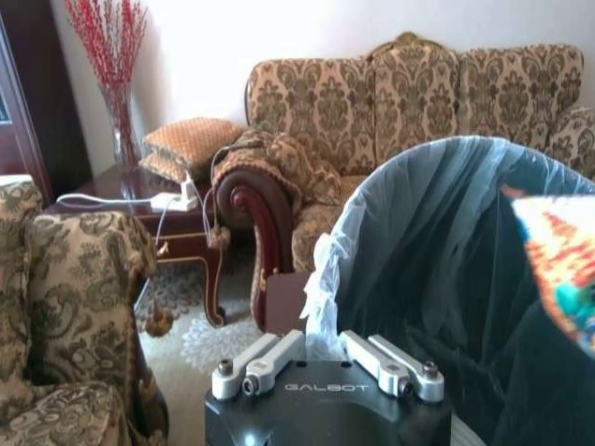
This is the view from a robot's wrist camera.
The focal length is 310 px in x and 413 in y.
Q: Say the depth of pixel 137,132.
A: around 80.3 in
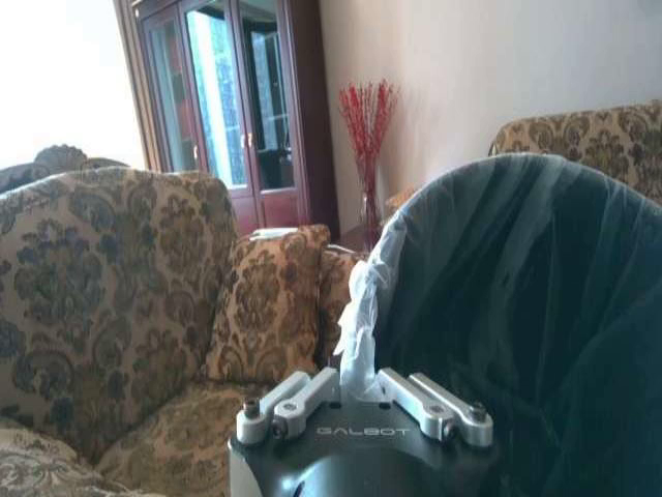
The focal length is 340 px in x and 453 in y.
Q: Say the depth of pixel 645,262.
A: around 8.4 in
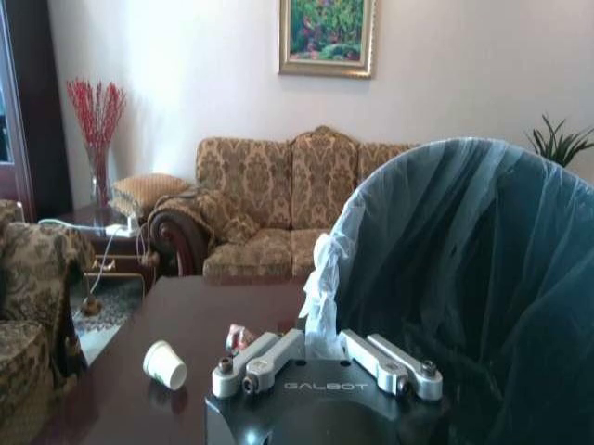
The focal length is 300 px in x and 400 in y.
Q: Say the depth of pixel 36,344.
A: around 44.2 in
